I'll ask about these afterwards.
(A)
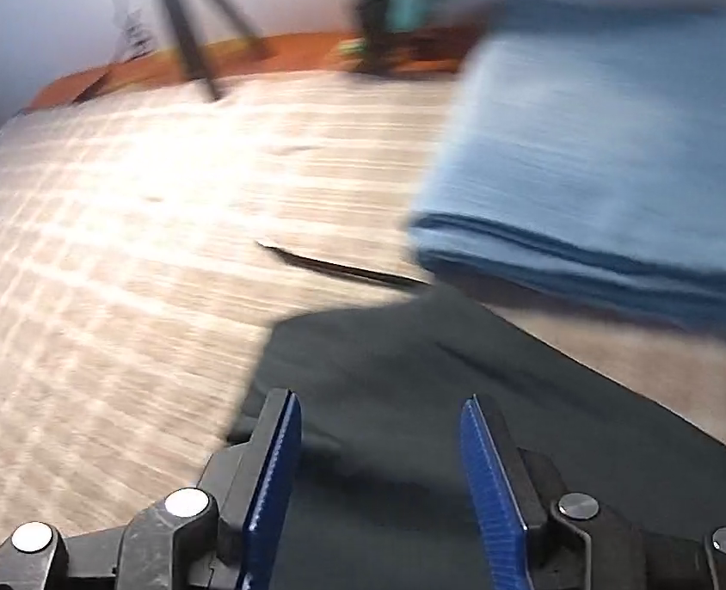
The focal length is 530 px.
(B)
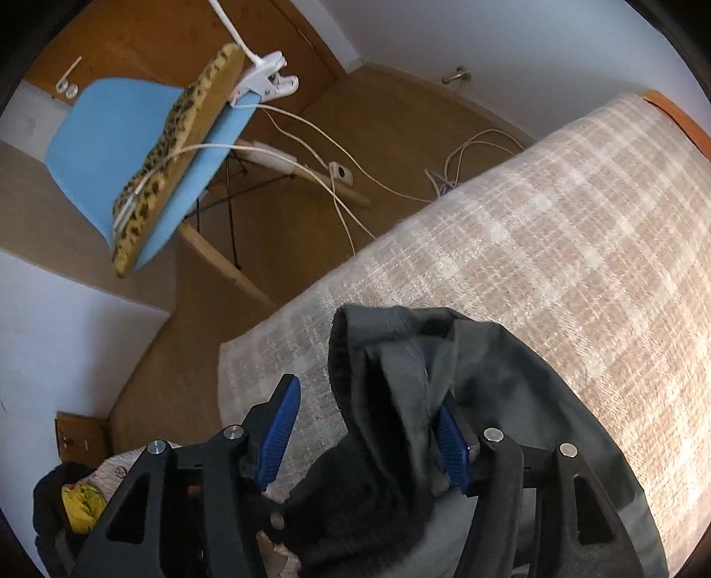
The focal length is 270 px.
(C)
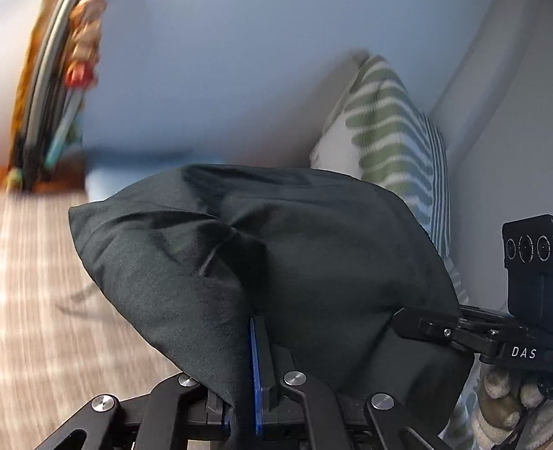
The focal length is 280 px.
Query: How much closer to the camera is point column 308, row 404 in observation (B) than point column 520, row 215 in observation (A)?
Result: 8.2 cm
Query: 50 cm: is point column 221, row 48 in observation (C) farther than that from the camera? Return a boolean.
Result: false
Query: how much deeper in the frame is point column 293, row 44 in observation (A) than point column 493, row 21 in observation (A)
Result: about 11.2 cm
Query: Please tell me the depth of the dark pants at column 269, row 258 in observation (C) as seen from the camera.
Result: about 16.2 cm
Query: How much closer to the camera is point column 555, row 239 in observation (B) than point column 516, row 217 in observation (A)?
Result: 12.2 cm
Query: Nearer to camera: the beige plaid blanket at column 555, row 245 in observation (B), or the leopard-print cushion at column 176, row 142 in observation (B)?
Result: the beige plaid blanket
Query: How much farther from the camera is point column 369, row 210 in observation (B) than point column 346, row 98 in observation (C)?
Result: 11.3 cm
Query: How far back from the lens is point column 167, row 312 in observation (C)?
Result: about 9.8 cm
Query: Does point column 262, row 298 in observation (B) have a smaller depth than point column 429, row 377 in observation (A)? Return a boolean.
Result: false
